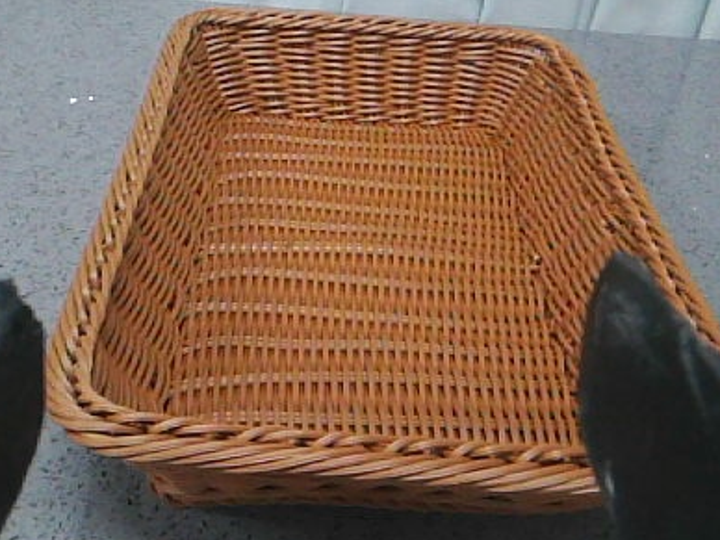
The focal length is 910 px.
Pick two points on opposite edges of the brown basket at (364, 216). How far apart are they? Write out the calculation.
Real size ~ 24.0 cm
Edges: (87, 253), (684, 268)
Size in pixels = sqrt((684 - 87)**2 + (268 - 253)**2) = 597 px
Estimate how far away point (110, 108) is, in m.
0.575
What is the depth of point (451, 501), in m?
0.323
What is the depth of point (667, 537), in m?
0.089
